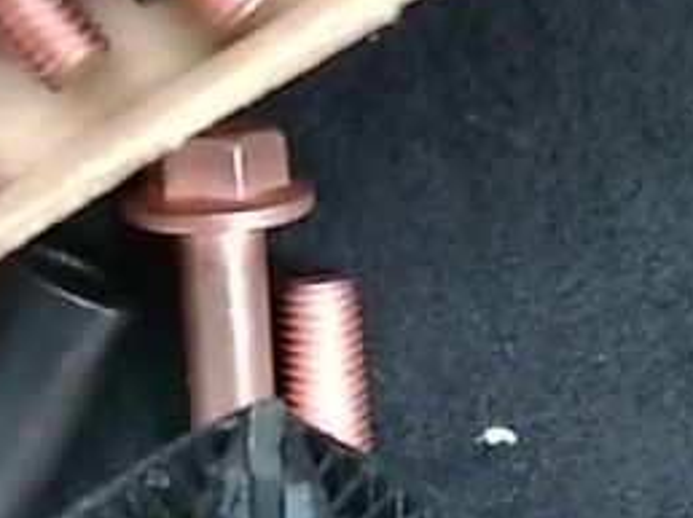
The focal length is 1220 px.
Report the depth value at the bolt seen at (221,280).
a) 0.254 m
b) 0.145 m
b) 0.145 m
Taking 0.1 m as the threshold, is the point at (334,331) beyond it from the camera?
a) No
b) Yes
b) Yes
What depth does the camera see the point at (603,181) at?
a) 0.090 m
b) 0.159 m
b) 0.159 m
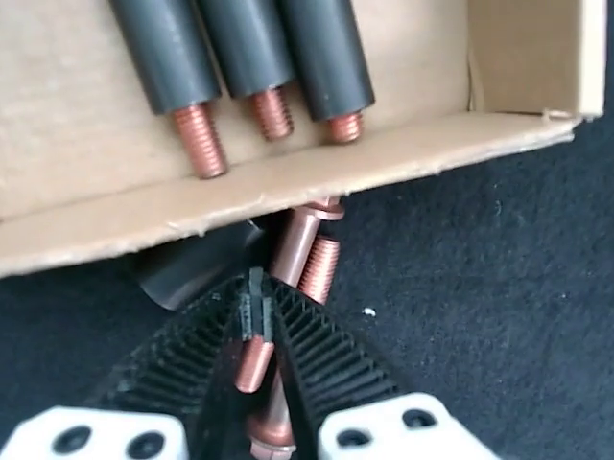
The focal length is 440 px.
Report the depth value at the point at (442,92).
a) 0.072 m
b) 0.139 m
b) 0.139 m
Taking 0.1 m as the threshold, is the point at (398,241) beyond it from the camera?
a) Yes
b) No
a) Yes
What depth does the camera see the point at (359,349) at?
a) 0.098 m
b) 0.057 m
a) 0.098 m
